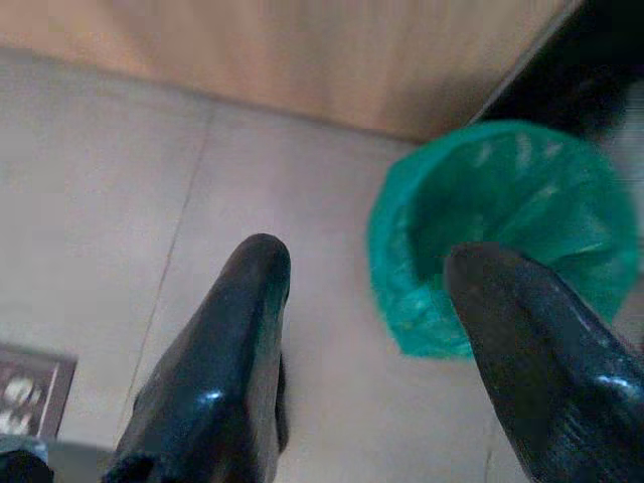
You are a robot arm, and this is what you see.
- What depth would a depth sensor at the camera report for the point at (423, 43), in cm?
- 47.1 cm
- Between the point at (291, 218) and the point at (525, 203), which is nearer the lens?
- The point at (525, 203)
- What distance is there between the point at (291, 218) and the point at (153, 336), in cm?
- 28.7 cm
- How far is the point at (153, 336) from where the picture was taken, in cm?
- 64.3 cm
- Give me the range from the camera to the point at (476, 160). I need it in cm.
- 45.7 cm
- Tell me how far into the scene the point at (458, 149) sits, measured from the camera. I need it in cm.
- 42.4 cm
